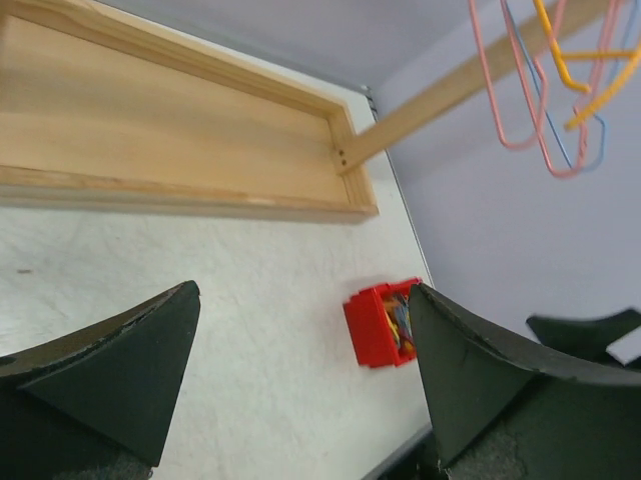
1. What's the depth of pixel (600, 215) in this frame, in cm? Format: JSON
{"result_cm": 68.9}
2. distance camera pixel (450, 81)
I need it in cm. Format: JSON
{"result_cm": 56.9}
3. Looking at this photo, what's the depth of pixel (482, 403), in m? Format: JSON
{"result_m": 0.083}
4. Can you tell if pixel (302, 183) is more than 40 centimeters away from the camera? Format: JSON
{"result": true}
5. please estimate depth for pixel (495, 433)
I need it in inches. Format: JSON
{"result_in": 3.0}
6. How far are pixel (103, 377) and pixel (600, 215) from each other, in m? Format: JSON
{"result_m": 0.819}
